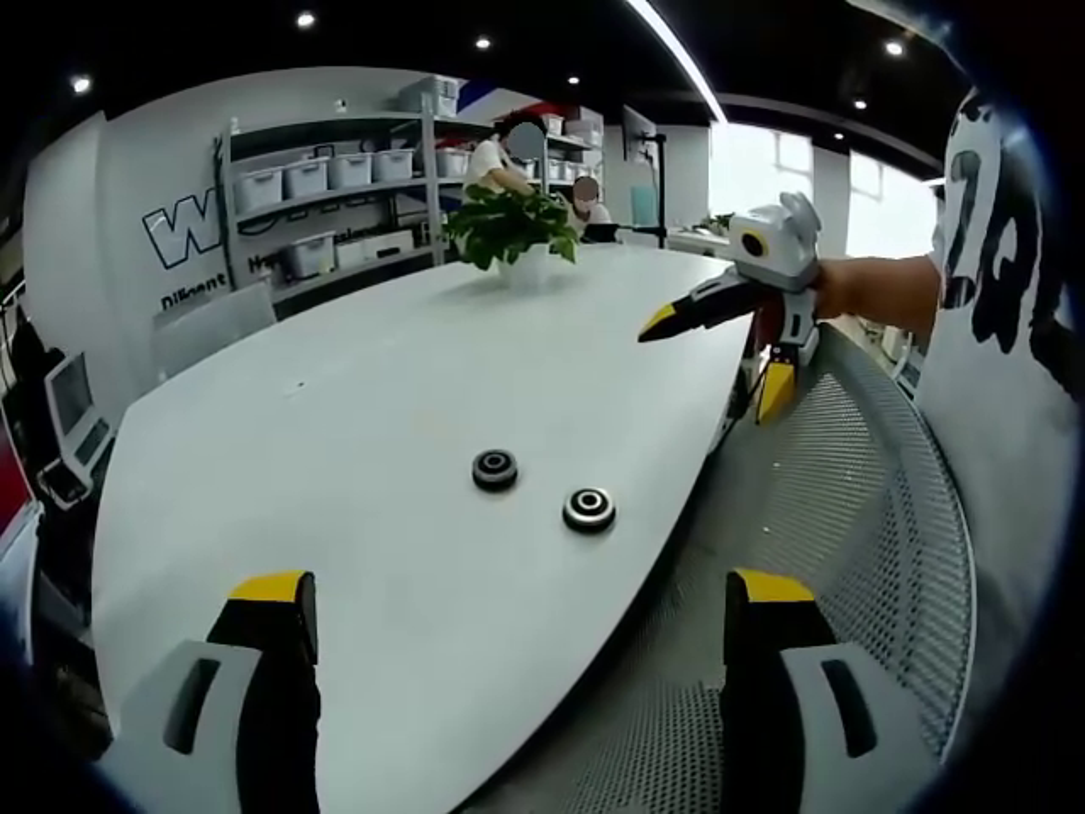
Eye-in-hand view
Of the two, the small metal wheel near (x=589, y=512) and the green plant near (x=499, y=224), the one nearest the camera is the small metal wheel.
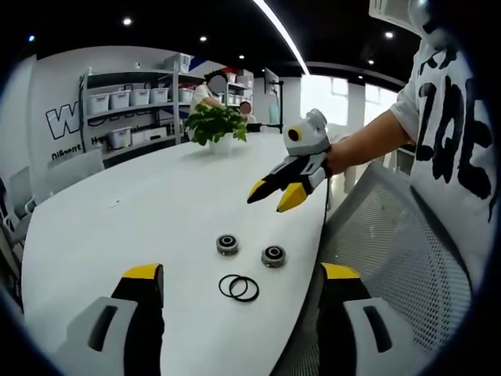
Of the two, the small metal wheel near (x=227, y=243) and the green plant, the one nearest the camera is the small metal wheel.
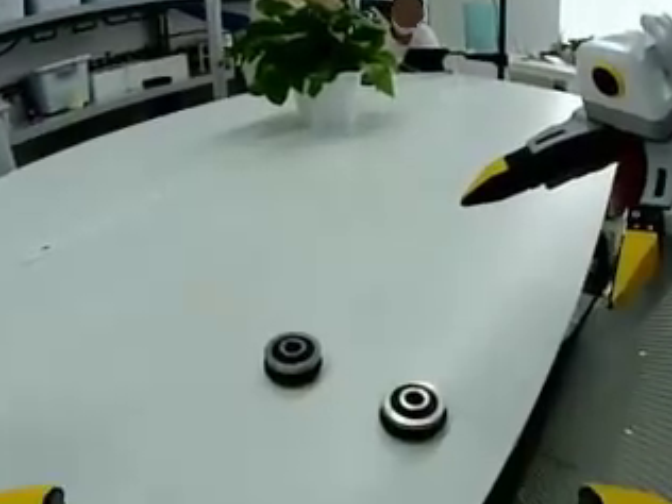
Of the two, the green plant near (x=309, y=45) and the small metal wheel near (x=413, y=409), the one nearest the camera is the small metal wheel.
